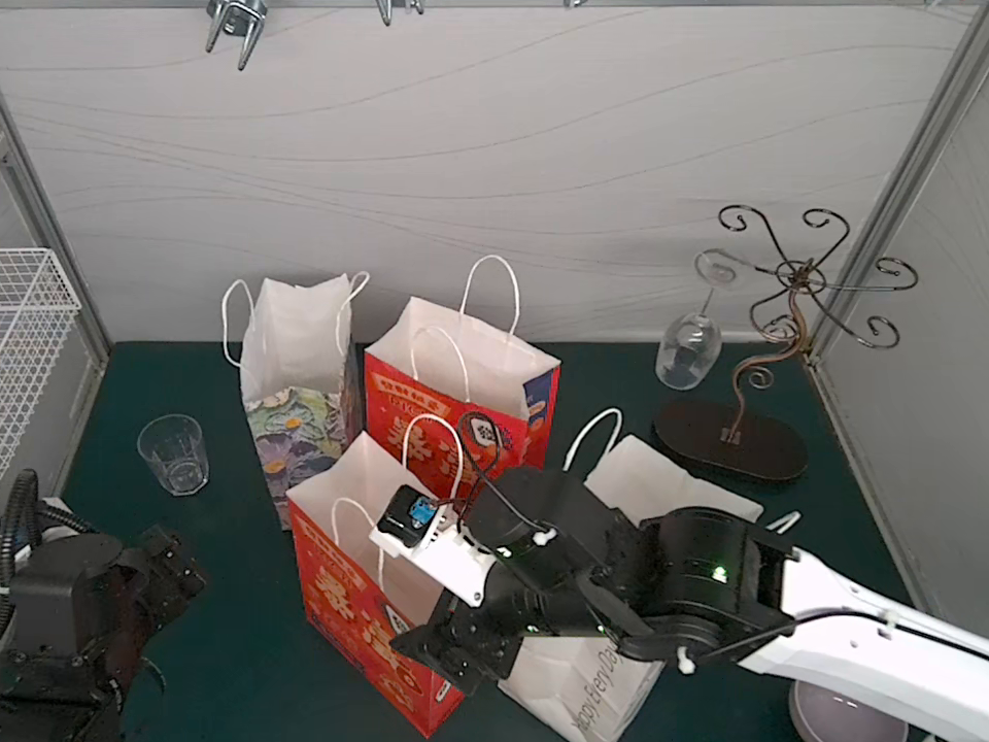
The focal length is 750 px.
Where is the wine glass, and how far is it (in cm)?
(688, 351), 94.5 cm
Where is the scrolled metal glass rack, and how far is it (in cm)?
(757, 446), 108.6 cm
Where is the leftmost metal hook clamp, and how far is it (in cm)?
(245, 6), 80.9 cm
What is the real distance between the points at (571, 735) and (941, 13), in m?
0.929
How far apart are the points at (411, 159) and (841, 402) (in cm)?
79.5
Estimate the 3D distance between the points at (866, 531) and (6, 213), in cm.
123.5
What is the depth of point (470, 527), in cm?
45.8
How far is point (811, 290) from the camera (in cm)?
86.1
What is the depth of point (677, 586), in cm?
41.6
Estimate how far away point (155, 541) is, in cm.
61.9
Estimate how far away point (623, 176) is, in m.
1.059
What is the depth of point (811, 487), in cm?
106.8
